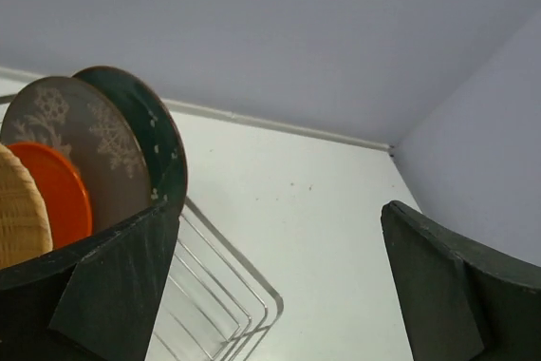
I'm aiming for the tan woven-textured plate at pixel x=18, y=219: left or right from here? left
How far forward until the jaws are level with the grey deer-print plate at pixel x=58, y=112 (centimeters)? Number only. 20.8
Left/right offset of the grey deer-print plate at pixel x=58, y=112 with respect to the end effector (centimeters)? 24.2 to the left
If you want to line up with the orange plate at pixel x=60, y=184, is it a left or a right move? left
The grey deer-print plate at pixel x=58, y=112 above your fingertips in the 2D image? yes
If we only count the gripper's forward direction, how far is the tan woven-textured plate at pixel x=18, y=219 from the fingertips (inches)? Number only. 3.3
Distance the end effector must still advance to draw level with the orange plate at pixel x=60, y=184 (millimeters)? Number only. 136
